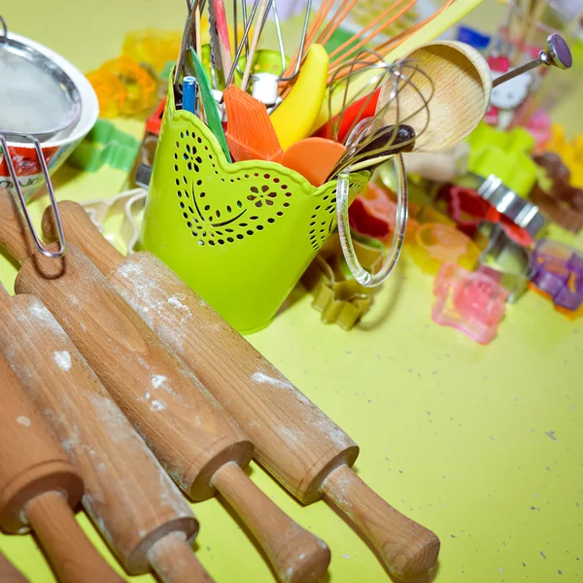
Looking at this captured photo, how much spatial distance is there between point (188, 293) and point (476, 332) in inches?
10.5

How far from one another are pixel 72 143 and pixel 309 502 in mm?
289

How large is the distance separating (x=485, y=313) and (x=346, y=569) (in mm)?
280

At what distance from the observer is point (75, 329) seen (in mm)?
393

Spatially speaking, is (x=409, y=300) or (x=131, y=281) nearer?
(x=131, y=281)

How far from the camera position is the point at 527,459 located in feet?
1.66

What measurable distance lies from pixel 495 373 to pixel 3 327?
38cm

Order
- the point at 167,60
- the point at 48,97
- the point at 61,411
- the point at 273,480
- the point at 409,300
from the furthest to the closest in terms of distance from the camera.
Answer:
the point at 167,60 > the point at 409,300 > the point at 48,97 > the point at 273,480 > the point at 61,411

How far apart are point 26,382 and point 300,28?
65cm

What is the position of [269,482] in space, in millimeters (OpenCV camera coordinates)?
(-13, 117, 423)

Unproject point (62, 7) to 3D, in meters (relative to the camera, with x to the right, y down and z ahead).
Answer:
(-0.24, -0.30, 0.72)

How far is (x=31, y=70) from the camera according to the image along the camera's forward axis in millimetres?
510

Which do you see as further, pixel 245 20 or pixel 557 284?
pixel 557 284

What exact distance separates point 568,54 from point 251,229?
0.72 feet

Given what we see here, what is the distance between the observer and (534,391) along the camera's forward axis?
1.85 ft

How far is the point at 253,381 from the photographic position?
41 centimetres

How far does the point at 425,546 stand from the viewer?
14.5 inches

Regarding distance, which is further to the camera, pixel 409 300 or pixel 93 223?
pixel 409 300

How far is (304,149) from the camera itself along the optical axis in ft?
1.33

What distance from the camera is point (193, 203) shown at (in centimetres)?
44

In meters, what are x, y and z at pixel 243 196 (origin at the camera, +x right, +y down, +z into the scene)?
(-0.03, -0.06, 0.42)

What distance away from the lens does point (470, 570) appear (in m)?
0.42

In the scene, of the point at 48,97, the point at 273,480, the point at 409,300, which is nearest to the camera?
the point at 273,480
